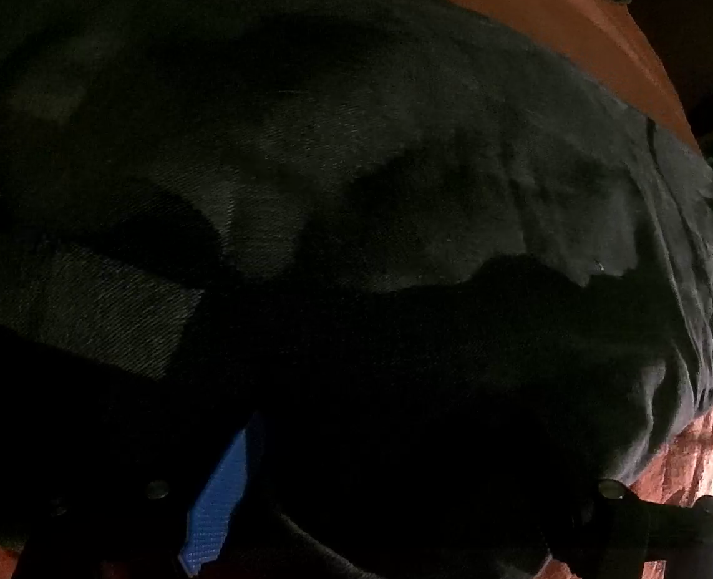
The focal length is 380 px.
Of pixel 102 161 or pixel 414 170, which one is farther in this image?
pixel 414 170

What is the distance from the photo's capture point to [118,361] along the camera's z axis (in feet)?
0.30

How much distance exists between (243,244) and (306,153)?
0.04 m

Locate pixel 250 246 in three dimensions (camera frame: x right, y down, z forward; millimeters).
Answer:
(-32, -13, 111)

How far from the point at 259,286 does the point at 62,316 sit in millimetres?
62

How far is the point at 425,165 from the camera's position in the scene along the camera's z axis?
0.14 meters

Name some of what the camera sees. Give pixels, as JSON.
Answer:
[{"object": "orange bedcover", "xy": [702, 446]}]

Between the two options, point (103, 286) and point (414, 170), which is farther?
point (414, 170)

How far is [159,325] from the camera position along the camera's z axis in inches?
3.83

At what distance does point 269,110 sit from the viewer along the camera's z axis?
11.9cm

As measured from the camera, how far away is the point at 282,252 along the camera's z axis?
0.11 meters

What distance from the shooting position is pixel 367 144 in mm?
131

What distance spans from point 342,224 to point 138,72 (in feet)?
0.32

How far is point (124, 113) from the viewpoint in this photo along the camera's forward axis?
0.10 m

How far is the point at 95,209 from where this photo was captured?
95mm

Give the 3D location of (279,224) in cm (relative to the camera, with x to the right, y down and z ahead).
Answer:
(-2.4, -2.0, 11.5)

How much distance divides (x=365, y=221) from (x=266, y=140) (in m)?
0.04
